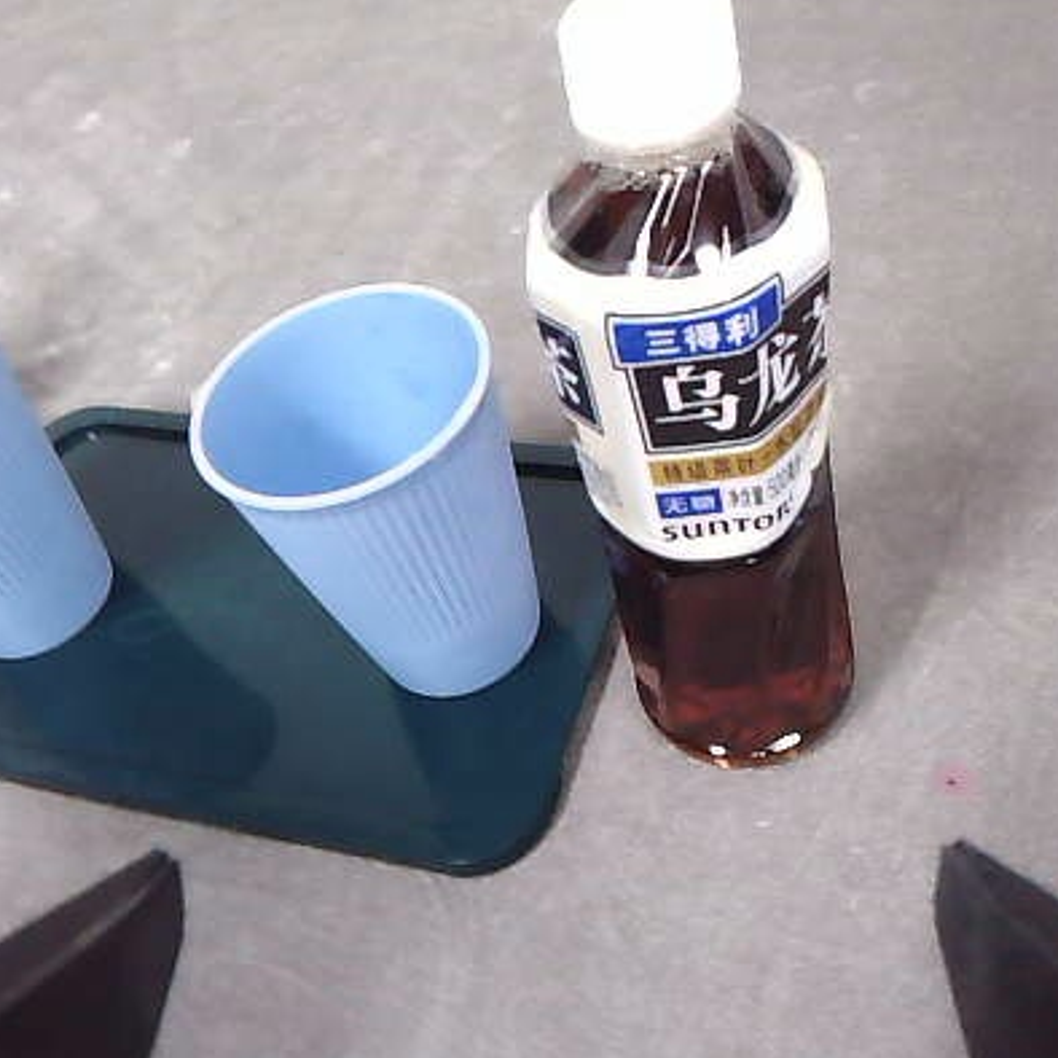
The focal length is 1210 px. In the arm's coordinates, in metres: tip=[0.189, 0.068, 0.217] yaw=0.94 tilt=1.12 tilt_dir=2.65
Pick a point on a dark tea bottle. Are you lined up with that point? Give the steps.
Dark tea bottle: at (696, 388)
Where the gripper would land if lowered vertically: below the image
Offset right in the image ≈ 0.014 m
Offset up in the image ≈ 0.127 m
Image right, in the arm's axes = (cos(yaw), sin(yaw)) = (cos(0.94), sin(0.94)) = (0.590, 0.808)
Image up, in the arm's axes = (-sin(yaw), cos(yaw)) = (-0.808, 0.590)
Move = offset right × image right + offset up × image up = 0.014 × (0.590, 0.808) + 0.127 × (-0.808, 0.590) = (-0.094, 0.086) m
Goal = tip + move = (0.189, 0.068) + (-0.094, 0.086) = (0.095, 0.154) m
Distance to move = √((-0.094)² + 0.086²) = 0.127 m
Lined up (within 0.02 m)? 0.127 ≥ 0.02, so no
